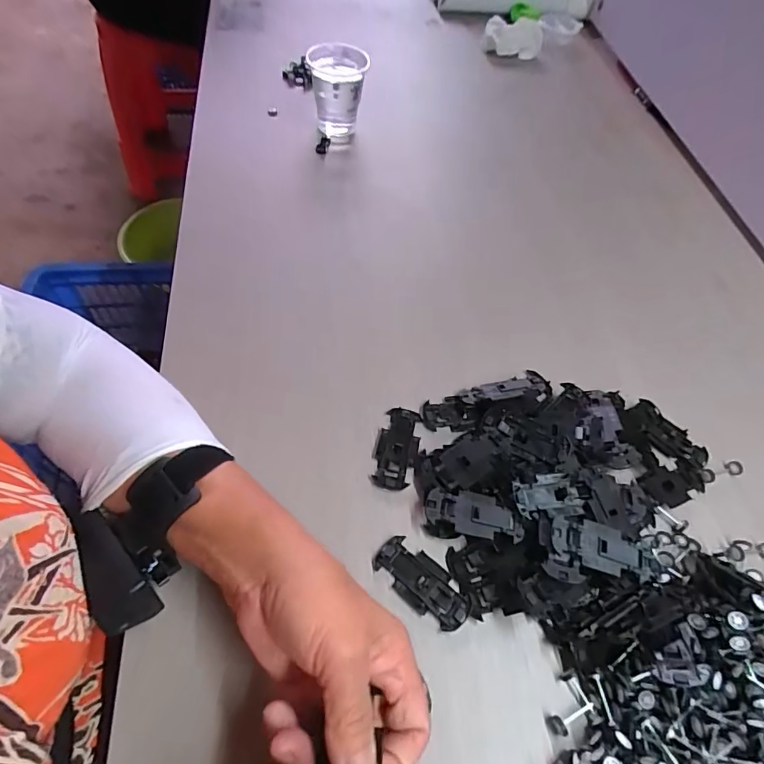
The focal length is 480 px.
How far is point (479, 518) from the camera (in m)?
0.318
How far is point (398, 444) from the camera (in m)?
0.352
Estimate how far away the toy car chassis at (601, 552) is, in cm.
30.4
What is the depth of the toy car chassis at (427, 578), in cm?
30.7
